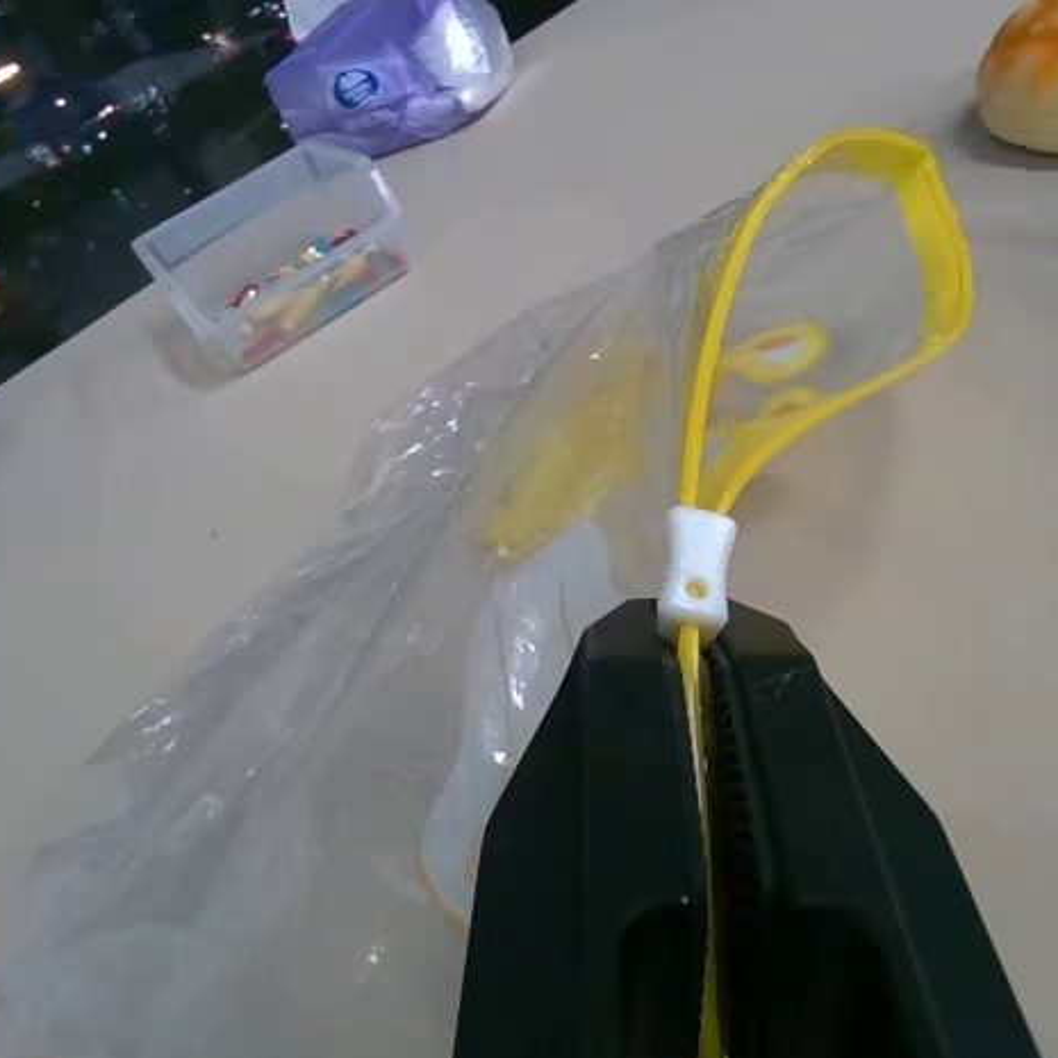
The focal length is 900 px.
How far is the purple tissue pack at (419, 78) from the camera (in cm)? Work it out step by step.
Real span ≈ 13.4 cm
Opposite edges: (267, 78), (510, 78)
Span in pixels = 510 − 267 = 243 px
Distance from the camera = focal length × real span / span in pixels = 900 × 13.4 / 243 = 49.6 cm
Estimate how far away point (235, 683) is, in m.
0.203
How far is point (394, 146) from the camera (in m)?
0.498
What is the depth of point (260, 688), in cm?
19.9
